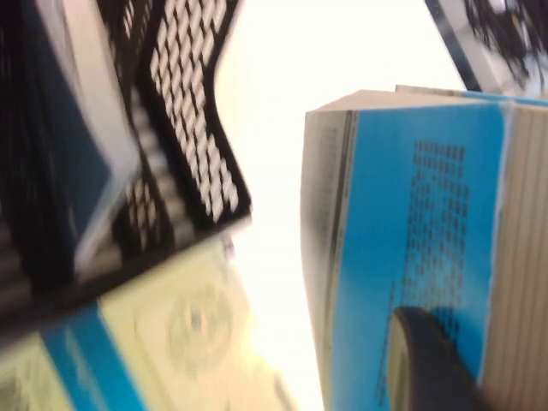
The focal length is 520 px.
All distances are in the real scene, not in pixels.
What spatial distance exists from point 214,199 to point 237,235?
116mm

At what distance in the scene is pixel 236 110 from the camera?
67.5 centimetres

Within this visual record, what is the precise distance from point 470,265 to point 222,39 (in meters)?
0.385

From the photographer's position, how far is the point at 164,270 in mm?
432

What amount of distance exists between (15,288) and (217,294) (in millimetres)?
158

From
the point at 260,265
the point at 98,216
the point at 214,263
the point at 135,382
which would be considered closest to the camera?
the point at 98,216

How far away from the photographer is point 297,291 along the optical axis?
0.625 m

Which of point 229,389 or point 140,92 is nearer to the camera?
point 229,389

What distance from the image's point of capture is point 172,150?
521mm

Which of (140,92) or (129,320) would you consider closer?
(129,320)

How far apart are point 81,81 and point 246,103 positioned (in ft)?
1.445

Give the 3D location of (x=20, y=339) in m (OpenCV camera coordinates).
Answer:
(-0.171, 0.087, 0.357)

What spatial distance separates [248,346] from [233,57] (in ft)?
1.360

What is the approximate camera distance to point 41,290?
1.311 ft

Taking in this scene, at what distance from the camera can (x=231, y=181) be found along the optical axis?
487 millimetres

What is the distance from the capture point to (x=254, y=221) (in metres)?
0.627

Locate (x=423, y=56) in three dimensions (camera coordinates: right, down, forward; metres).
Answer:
(0.264, -0.269, 0.901)

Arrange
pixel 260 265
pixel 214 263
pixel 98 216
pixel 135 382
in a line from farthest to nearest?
pixel 260 265, pixel 214 263, pixel 135 382, pixel 98 216

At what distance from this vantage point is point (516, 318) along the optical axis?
99mm

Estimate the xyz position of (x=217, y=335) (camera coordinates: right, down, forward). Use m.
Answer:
(-0.045, 0.104, 0.437)

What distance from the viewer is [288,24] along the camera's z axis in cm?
79.1

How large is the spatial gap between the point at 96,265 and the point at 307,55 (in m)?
0.503

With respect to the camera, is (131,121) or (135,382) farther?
(131,121)
